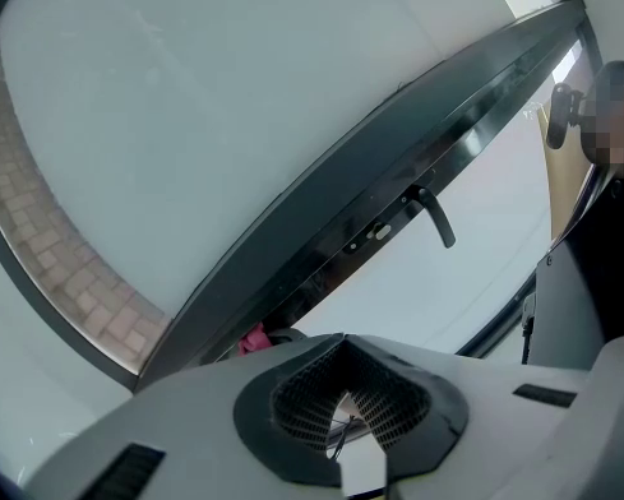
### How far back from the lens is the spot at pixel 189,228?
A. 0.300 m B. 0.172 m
A. 0.300 m

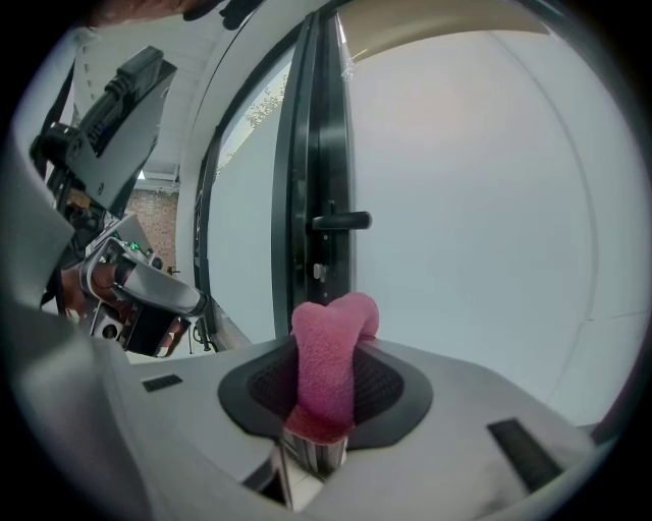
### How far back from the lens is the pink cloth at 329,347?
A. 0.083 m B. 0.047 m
A. 0.083 m

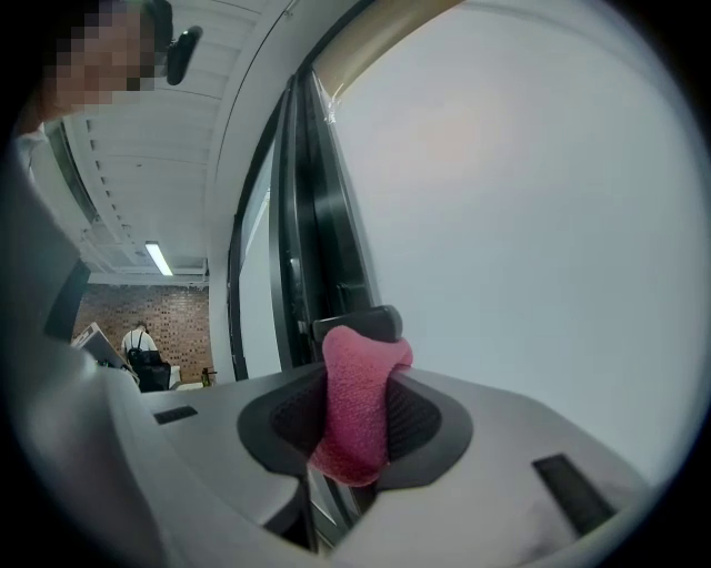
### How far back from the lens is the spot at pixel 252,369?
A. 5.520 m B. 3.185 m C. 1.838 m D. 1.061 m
D. 1.061 m

